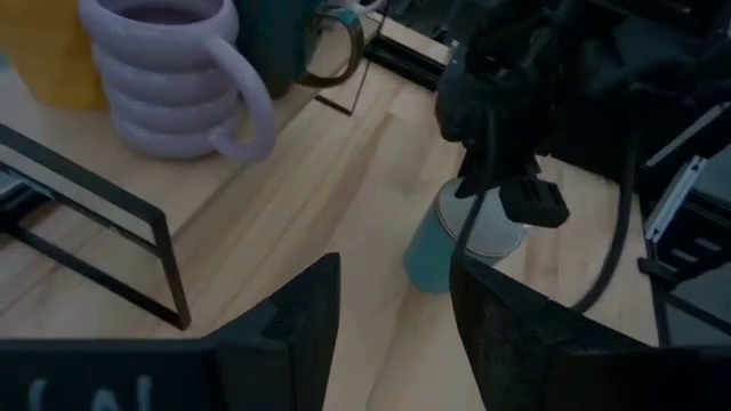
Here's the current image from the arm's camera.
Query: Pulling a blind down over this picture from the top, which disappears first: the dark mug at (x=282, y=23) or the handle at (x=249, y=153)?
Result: the dark mug
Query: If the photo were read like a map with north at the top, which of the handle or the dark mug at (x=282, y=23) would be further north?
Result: the dark mug
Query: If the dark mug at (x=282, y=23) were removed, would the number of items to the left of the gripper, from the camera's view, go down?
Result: yes
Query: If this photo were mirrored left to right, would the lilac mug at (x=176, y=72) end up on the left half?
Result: no
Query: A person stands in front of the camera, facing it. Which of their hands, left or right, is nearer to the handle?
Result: right
